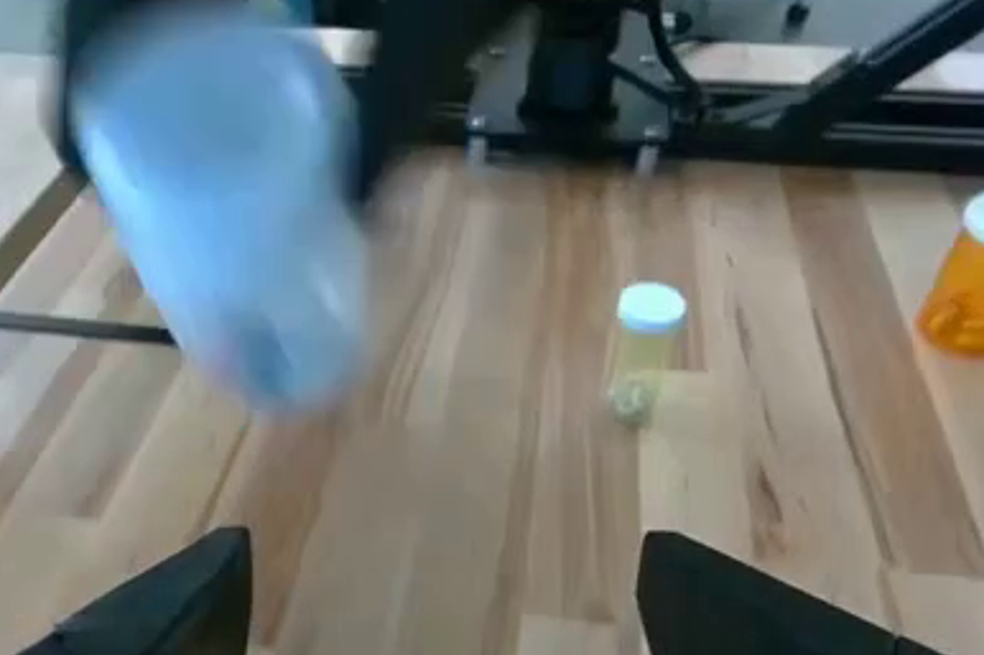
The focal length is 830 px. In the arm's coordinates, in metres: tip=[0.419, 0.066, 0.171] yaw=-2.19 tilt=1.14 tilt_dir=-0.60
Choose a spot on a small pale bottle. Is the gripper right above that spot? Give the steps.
Small pale bottle: pixel (651, 309)
Spot straight below the gripper: below the image
Gap right in the image: about 0.090 m
Gap up in the image: about 0.205 m
Image right, in the arm's axes = (cos(yaw), sin(yaw)) = (cos(-2.19), sin(-2.19)) = (-0.580, -0.814)
Image up, in the arm's axes = (-sin(yaw), cos(yaw)) = (0.814, -0.580)
Move = gap right * image right + gap up * image up = 0.090 * (-0.580, -0.814) + 0.205 * (0.814, -0.580) = (0.115, -0.192) m
New position = tip + move = (0.419, 0.066) + (0.115, -0.192) = (0.534, -0.126) m
Length of the move = sqrt(0.115^2 + (-0.192)^2) = 0.224 m
Lined up (within 0.02 m)? 0.224 >= 0.02, so no
